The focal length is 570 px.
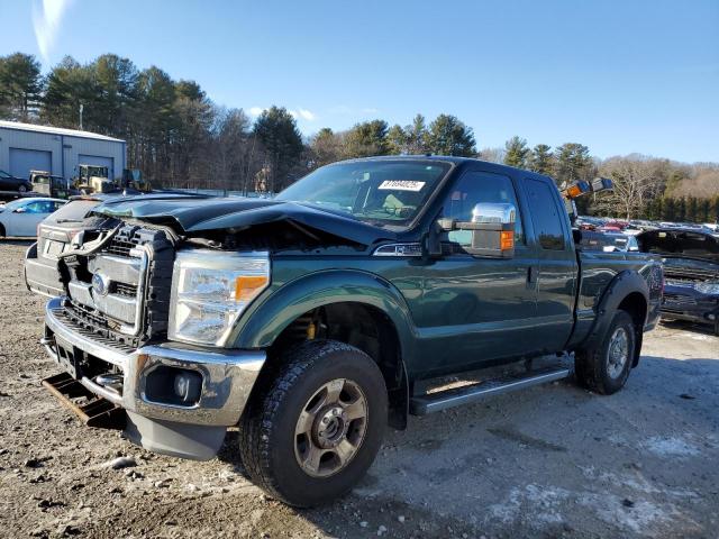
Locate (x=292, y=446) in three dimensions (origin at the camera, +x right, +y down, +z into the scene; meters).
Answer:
(-0.34, 0.90, 2.89)

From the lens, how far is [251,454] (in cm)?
288

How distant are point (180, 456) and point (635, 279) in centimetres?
488

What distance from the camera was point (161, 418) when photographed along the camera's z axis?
270 cm

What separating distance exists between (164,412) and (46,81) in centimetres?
7117

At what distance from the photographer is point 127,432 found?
292 cm

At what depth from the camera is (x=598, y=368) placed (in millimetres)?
5590

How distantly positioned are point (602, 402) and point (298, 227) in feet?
13.3

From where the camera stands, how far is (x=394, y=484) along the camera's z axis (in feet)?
11.5

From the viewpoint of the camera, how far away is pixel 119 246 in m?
3.14

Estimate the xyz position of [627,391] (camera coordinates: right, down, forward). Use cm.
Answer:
(287, 131, 610)

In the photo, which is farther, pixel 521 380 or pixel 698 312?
pixel 698 312

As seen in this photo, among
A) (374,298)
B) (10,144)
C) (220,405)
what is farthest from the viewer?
(10,144)

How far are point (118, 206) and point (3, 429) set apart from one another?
1779 mm

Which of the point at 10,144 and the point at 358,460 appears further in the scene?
the point at 10,144

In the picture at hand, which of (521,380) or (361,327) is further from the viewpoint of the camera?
(521,380)

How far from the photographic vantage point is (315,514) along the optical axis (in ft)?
10.1

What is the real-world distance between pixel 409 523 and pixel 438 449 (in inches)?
43.7

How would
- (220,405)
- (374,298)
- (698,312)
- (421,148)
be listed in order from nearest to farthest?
(220,405)
(374,298)
(698,312)
(421,148)

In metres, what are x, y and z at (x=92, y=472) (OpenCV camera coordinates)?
(-1.56, 1.19, 3.33)

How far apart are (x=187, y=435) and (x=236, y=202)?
4.16 feet

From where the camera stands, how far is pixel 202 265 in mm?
2750

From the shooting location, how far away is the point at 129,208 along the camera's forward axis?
123 inches
